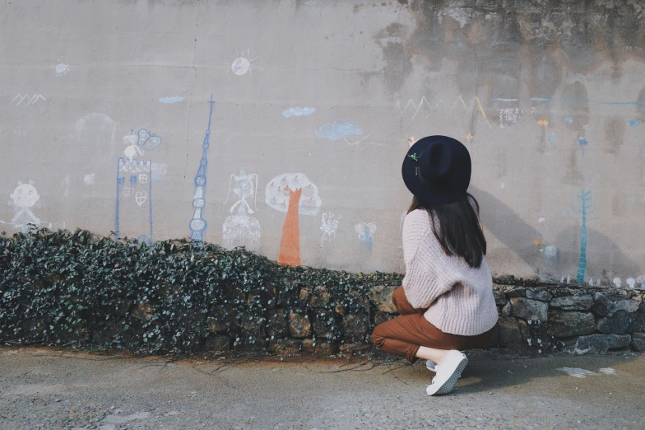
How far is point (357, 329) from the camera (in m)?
4.12
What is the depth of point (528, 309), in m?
4.22
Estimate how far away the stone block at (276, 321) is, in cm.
412.1
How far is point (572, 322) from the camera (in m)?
4.24
